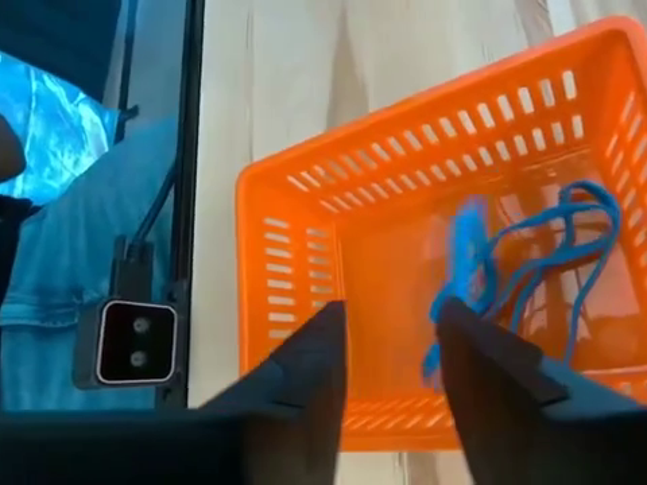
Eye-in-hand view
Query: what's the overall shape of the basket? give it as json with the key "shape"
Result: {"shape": "rectangular"}
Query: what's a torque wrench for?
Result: it tightens bolts or nuts to a specific, set torque.
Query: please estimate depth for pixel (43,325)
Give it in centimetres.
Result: 45.5 cm.
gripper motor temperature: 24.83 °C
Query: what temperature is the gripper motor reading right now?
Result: it's 24.83 °c
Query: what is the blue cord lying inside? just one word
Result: basket
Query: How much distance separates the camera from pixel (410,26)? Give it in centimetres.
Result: 22.6 cm.
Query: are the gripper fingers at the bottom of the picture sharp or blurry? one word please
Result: blurry
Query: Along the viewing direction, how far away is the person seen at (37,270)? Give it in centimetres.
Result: 49.3 cm.
